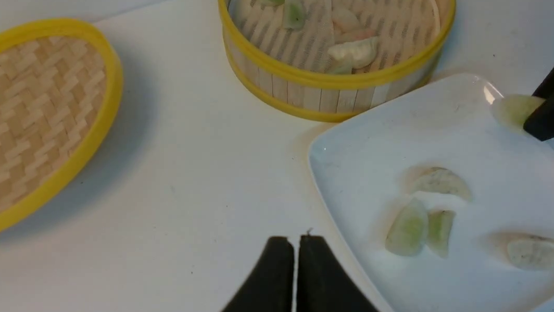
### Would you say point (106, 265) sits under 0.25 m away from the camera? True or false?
false

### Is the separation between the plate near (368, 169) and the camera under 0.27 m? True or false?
false

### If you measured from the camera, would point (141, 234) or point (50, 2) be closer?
Point (141, 234) is the nearer one.

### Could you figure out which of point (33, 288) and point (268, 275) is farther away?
point (33, 288)

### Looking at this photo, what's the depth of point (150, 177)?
It's 0.476 m away.

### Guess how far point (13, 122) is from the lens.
0.491 m from the camera.

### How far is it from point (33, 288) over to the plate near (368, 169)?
My estimate is 0.330 m.

